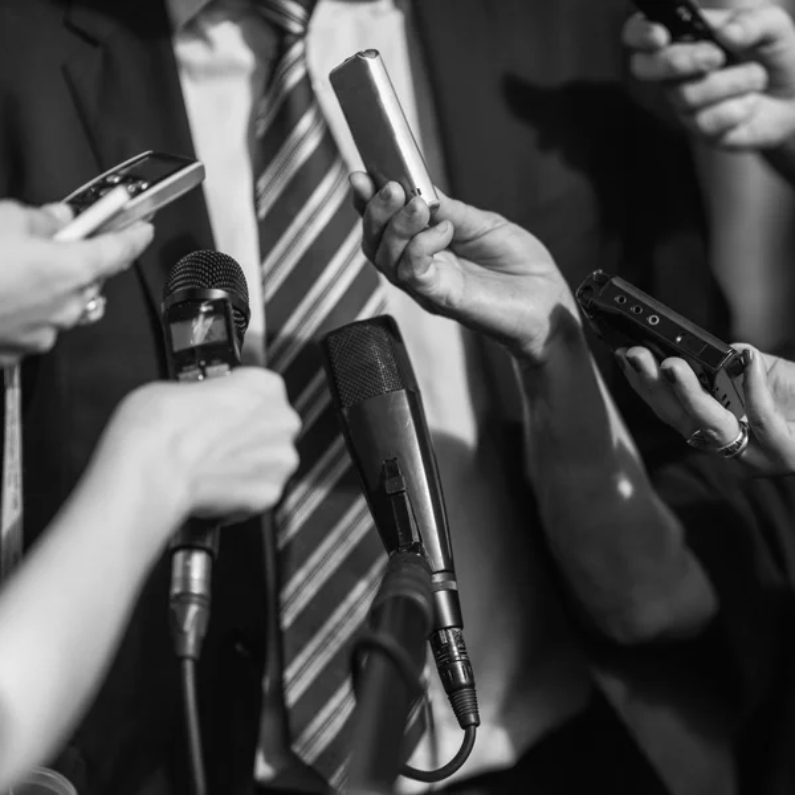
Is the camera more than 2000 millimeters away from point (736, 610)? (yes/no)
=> no
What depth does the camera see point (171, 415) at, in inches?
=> 31.1 inches or so.
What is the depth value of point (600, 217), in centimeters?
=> It's about 118.9 centimeters away.
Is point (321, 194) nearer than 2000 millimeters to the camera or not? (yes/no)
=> yes
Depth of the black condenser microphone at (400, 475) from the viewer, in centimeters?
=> It's roughly 87.1 centimeters from the lens.
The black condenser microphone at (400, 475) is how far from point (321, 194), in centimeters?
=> Around 33.0 centimeters.
